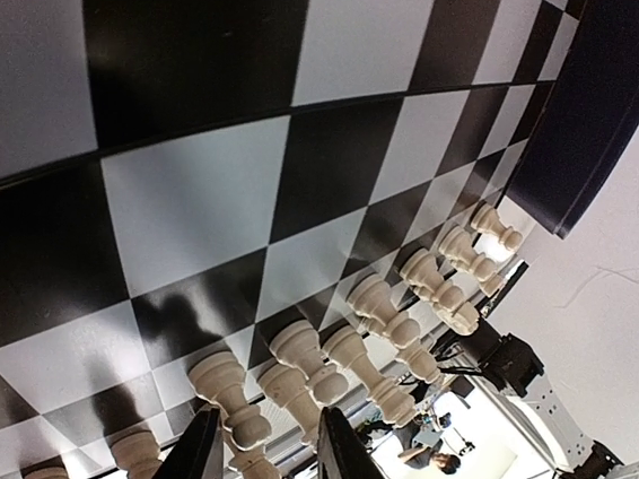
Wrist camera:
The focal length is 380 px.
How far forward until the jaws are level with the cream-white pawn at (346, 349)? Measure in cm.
about 5.4 cm

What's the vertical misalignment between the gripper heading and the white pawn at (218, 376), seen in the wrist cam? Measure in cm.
0.7 cm up

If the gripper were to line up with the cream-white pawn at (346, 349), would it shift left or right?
right

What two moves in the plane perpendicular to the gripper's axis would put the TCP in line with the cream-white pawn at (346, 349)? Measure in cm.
3.2 cm right, then 2.2 cm down

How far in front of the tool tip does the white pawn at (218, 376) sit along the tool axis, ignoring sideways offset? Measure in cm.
about 1.3 cm

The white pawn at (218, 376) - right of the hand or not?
no

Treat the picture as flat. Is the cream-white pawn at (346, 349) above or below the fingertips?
above

